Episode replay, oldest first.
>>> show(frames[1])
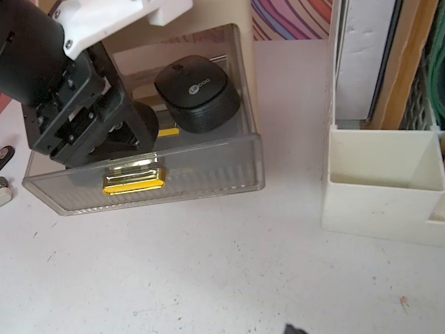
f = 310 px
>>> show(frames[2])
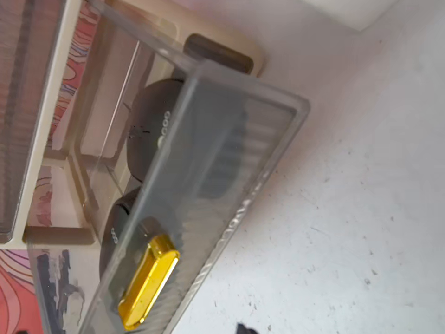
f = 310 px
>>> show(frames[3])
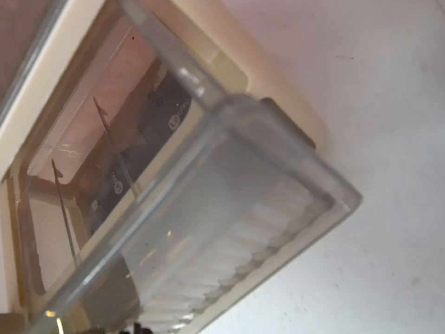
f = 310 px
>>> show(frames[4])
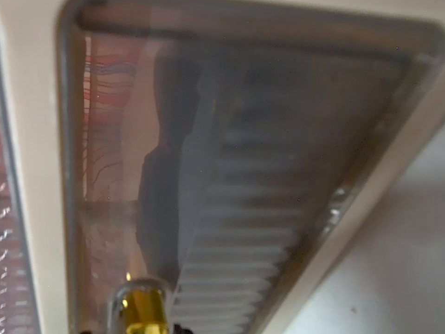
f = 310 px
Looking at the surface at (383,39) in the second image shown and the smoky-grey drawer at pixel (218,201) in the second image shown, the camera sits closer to the smoky-grey drawer at pixel (218,201) in the second image shown.
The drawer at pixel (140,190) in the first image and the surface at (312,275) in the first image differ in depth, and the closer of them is the drawer at pixel (140,190) in the first image.
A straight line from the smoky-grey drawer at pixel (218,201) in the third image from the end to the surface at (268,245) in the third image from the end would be 12.7 cm long.
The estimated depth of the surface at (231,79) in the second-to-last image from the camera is 13.1 cm.
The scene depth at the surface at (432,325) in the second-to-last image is 16.3 cm.
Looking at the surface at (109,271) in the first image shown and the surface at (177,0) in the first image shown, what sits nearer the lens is the surface at (177,0) in the first image shown.
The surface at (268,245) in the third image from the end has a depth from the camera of 25.9 cm.
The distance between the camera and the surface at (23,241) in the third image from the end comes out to 23.4 cm.
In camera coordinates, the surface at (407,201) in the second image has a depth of 20.2 cm.
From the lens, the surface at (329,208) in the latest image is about 8.7 cm away.
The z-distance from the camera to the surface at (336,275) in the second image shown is 22.1 cm.
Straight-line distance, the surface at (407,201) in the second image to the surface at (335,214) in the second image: 3.8 cm.
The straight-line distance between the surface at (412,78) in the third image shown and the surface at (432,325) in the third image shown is 11.0 cm.
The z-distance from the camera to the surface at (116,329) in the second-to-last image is 11.0 cm.
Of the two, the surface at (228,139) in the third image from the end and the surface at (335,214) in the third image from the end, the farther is the surface at (335,214) in the third image from the end.
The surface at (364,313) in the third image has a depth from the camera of 17.4 cm.
